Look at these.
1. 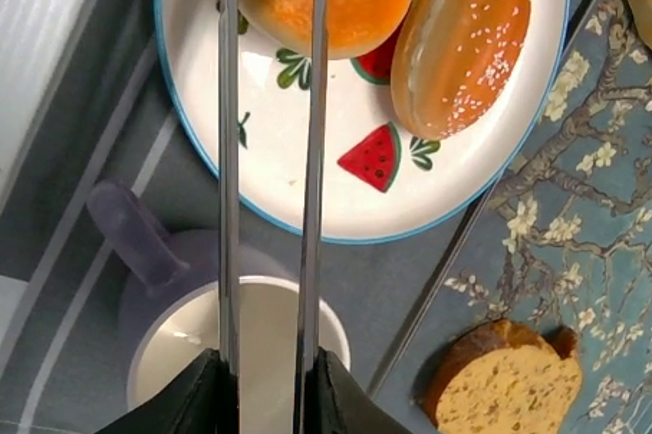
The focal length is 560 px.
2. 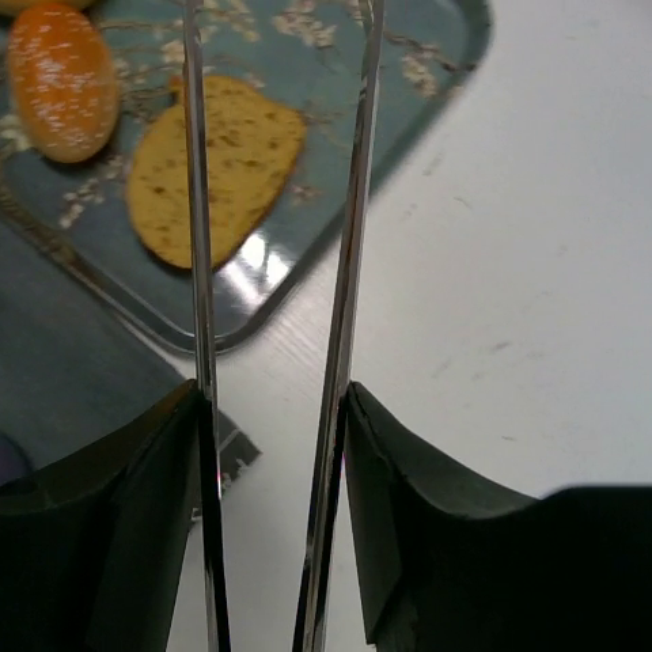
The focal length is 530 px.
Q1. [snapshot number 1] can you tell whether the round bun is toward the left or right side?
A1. right

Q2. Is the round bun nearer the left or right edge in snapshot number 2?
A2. left

